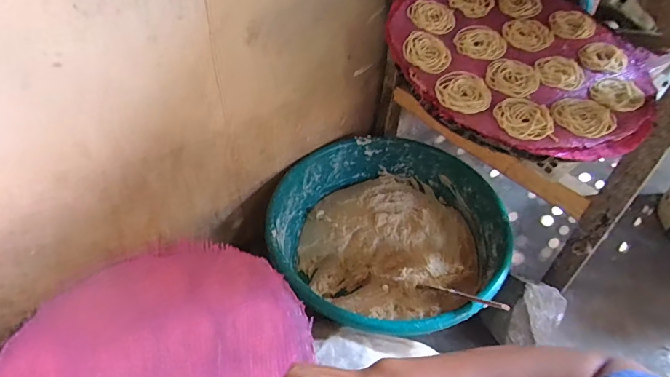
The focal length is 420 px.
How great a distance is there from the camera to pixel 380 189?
0.902m

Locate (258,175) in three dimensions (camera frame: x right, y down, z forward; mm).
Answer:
(-144, -26, 790)

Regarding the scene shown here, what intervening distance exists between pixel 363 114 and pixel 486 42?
378 millimetres

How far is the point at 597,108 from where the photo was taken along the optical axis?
1.663ft

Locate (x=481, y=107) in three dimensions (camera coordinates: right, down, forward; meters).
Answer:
(0.178, -0.099, 0.500)

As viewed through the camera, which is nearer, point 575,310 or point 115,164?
point 115,164

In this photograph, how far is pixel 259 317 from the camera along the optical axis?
50.3cm

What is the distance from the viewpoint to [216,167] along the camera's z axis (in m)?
0.706

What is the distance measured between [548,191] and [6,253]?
815 millimetres

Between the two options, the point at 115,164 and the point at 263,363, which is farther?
the point at 115,164

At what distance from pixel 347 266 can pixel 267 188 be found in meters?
0.223

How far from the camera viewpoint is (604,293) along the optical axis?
0.876m

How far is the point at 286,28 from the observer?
64.7 centimetres

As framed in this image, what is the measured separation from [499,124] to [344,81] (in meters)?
0.398

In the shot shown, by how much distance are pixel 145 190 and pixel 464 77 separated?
0.487 metres

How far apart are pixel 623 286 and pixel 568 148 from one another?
23.40 inches

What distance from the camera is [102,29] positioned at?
47.7cm

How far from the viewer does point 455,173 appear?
859mm

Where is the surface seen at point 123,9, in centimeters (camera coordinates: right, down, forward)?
(-24.1, -20.5, 48.0)

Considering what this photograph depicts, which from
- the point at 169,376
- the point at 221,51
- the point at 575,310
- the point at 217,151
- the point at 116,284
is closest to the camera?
the point at 169,376

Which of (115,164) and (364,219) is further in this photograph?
(364,219)

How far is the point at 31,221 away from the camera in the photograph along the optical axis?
535 mm

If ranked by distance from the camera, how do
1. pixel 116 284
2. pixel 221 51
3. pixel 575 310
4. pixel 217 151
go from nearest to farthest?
pixel 116 284, pixel 221 51, pixel 217 151, pixel 575 310
